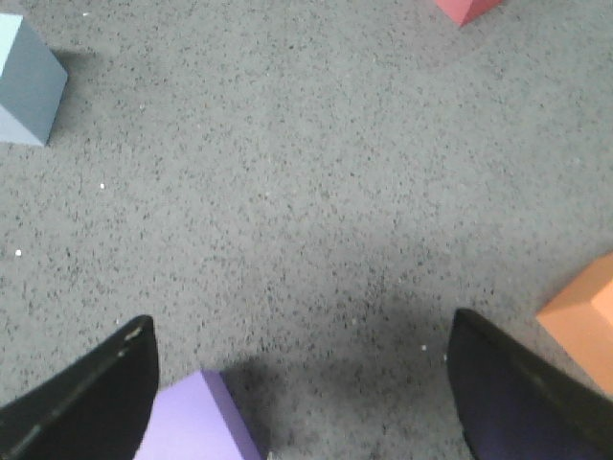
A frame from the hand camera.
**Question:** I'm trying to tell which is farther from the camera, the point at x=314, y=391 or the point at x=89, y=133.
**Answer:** point at x=89, y=133

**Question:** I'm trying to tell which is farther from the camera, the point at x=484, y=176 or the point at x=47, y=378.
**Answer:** point at x=484, y=176

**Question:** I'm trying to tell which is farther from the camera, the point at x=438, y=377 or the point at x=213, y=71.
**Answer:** point at x=213, y=71

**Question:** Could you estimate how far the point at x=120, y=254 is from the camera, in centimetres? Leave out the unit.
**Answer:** 30.5

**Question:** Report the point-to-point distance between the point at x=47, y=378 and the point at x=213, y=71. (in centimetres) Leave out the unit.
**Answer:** 23.1

